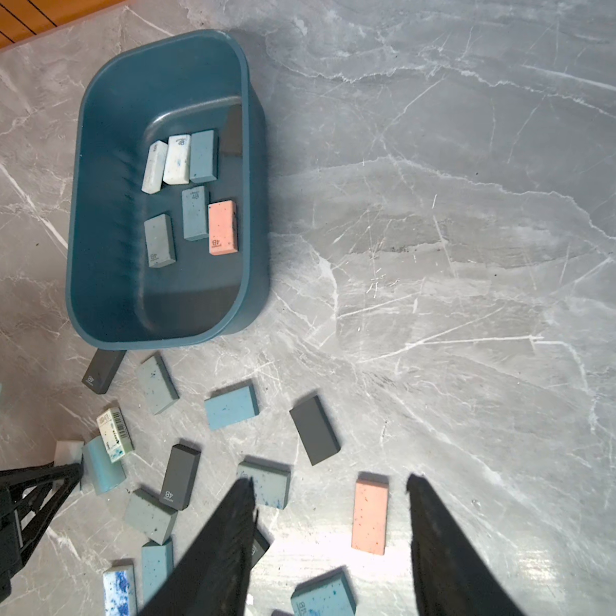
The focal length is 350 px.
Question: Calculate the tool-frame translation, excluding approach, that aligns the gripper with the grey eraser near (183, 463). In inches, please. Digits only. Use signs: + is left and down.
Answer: [5.1, 6.4]

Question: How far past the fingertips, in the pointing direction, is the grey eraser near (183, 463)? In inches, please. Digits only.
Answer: 5.7

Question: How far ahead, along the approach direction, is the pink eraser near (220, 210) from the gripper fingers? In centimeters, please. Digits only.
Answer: 25.9

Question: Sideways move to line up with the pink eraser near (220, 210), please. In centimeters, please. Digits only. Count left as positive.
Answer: 10.5

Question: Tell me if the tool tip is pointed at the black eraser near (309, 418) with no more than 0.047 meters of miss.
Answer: no

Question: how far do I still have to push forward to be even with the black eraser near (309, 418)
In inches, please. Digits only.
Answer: 5.8

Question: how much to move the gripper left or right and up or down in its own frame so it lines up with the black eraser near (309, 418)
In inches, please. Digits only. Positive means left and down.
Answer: [0.8, 4.6]

